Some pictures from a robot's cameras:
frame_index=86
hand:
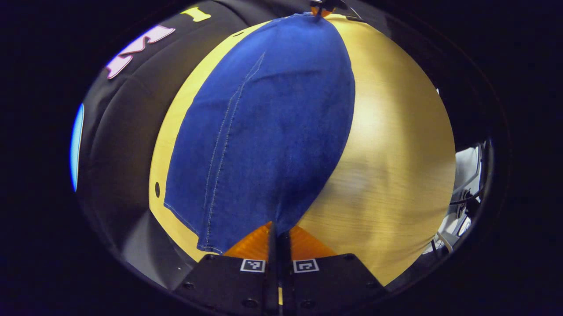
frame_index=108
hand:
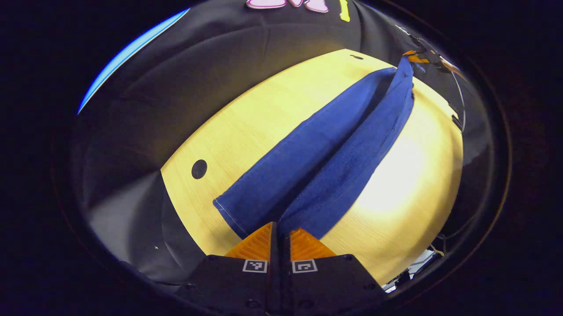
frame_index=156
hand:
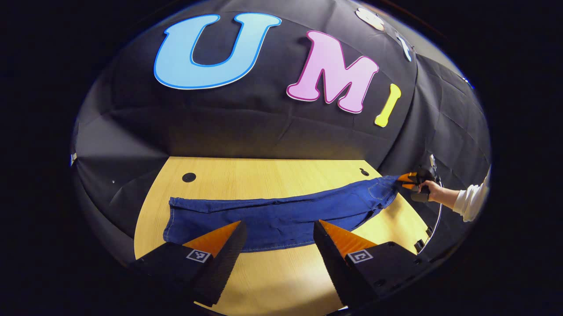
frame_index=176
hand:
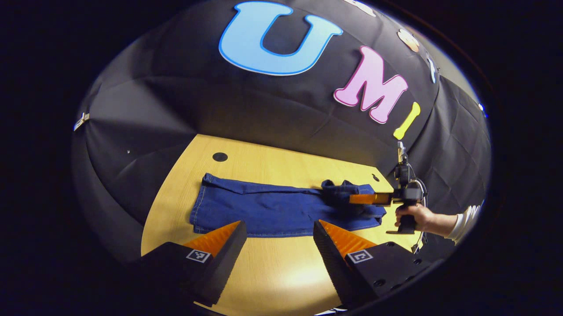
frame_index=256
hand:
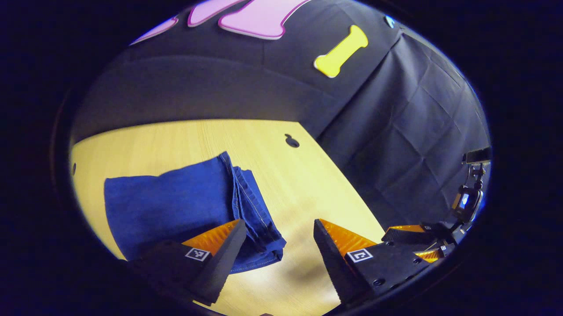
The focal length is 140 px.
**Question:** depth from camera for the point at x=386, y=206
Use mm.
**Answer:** From the lens, the point at x=386, y=206 is about 666mm away.

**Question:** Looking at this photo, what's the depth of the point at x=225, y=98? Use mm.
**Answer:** The z-distance from the camera to the point at x=225, y=98 is 278mm.

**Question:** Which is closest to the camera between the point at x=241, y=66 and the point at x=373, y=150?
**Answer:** Of the point at x=241, y=66 and the point at x=373, y=150, nearest the camera position is the point at x=241, y=66.

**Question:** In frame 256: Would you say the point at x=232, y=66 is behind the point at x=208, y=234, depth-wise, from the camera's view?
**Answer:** yes

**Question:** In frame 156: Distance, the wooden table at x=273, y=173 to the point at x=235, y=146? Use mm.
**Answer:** The 3D distance between the wooden table at x=273, y=173 and the point at x=235, y=146 comes to 181mm.

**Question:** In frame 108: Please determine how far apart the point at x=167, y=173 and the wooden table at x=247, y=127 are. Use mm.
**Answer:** The point at x=167, y=173 and the wooden table at x=247, y=127 are 272mm apart.

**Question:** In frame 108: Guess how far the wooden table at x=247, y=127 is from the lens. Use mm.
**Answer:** The wooden table at x=247, y=127 has a depth from the camera of 316mm.

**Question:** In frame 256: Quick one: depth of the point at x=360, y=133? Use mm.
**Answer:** The depth of the point at x=360, y=133 is 705mm.

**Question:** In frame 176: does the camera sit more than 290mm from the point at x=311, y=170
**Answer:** yes

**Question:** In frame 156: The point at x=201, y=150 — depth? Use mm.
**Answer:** From the lens, the point at x=201, y=150 is about 453mm away.

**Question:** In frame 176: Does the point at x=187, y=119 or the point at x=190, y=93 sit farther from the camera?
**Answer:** Between the point at x=187, y=119 and the point at x=190, y=93, the greater distance from the camera belongs to the point at x=187, y=119.

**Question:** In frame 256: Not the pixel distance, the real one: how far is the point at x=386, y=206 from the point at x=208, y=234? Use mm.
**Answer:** Straight-line distance, the point at x=386, y=206 to the point at x=208, y=234: 966mm.

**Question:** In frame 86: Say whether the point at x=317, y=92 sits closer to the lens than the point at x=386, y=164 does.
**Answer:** no

